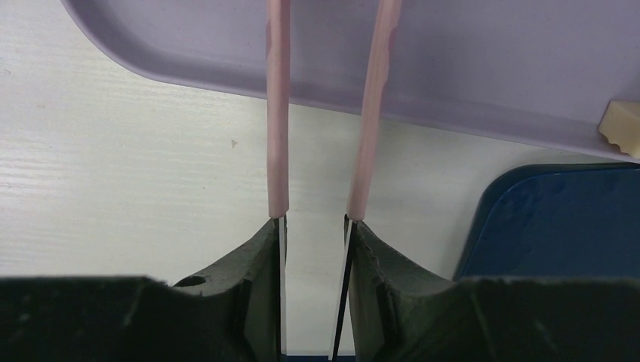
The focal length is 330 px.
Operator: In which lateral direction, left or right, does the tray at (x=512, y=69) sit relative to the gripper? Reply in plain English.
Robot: I'd say right.
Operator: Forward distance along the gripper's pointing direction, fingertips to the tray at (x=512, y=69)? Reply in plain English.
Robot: Roughly 1.7 inches.
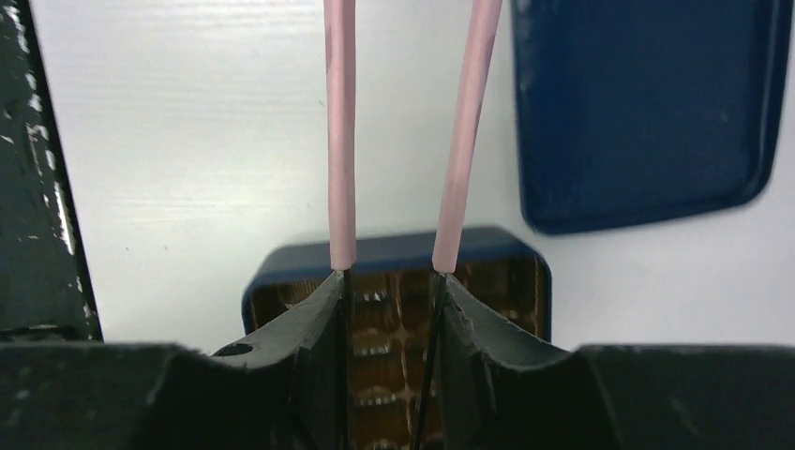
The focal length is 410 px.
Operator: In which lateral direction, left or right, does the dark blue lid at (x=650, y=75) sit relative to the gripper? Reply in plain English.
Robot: I'd say right.
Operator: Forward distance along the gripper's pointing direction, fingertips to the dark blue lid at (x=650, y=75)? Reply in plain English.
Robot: Roughly 6.6 inches.
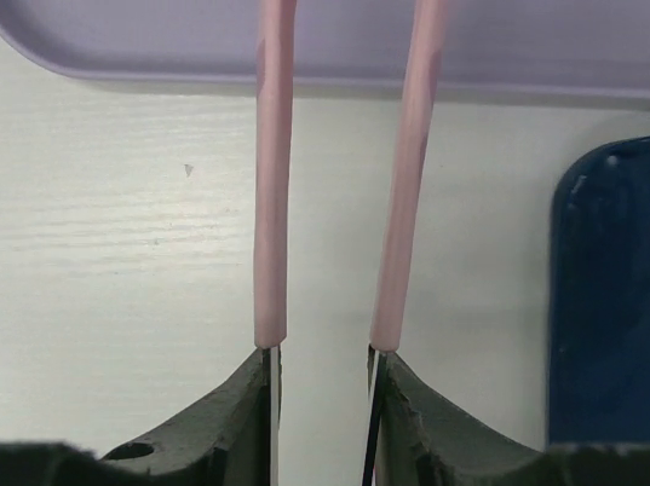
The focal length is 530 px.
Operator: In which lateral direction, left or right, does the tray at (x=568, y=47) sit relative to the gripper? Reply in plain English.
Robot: I'd say right.
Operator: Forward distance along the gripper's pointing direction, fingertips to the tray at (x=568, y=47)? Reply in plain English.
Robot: Roughly 3.5 inches.
